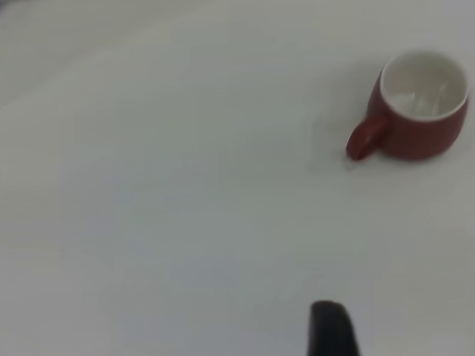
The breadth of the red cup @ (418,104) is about 9.2 cm.
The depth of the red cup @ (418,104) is 57.8 cm.
